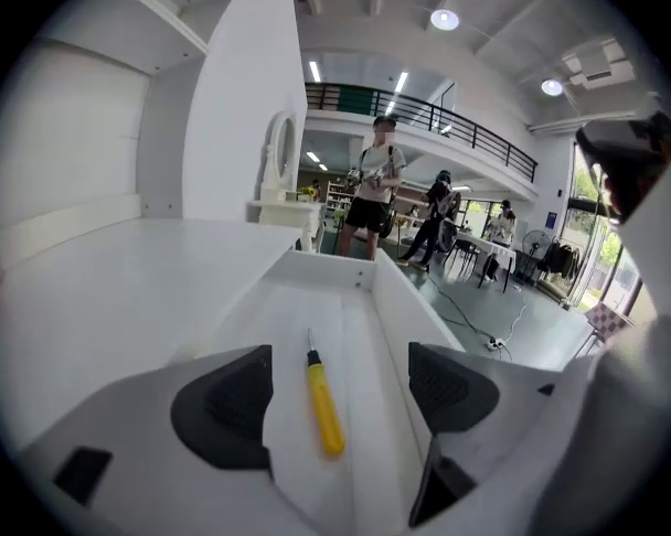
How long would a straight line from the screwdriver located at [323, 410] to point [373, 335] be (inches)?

Around 6.6 in.

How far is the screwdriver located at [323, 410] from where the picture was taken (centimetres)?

Approximately 13.6 cm.

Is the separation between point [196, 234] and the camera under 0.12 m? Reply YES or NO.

NO.

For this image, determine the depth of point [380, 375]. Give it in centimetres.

Roughly 20.5 cm from the viewpoint.

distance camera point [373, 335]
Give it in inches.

Point [373, 335] sits about 11.1 in away.

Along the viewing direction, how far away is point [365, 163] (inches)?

The depth is 54.5 in.

